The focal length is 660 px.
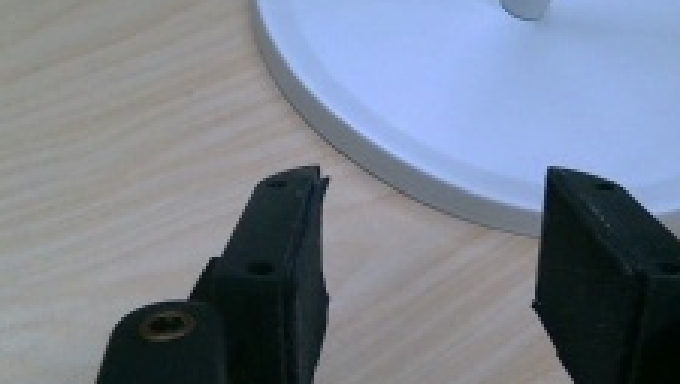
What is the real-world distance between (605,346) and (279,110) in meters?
0.156

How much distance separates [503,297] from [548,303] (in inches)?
3.20

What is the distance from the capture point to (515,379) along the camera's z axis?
0.566 feet

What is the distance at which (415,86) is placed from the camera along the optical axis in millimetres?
221

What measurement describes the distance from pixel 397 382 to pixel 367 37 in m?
0.122

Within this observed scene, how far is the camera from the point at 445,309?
7.20 inches

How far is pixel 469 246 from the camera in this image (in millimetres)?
198

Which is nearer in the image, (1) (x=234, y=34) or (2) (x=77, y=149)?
(2) (x=77, y=149)

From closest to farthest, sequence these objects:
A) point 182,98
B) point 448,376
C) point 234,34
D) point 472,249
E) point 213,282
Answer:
point 213,282 < point 448,376 < point 472,249 < point 182,98 < point 234,34

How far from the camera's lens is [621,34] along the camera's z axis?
0.848 ft

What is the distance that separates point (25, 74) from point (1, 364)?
0.098 m

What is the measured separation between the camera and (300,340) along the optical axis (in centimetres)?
8.2

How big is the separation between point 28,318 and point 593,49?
212mm

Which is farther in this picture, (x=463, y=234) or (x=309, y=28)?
(x=309, y=28)

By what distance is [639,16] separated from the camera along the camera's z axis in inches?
10.56

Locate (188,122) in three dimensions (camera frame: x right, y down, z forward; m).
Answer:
(-0.047, -0.022, 0.213)

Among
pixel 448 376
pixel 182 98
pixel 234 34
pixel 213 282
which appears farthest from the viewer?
pixel 234 34

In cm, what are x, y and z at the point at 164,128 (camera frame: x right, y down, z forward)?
(-5.4, -1.9, 21.0)

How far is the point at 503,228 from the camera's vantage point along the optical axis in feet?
0.662

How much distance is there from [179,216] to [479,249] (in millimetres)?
89

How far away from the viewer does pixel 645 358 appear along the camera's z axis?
77 mm

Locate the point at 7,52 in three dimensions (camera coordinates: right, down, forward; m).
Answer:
(-0.106, -0.044, 0.222)
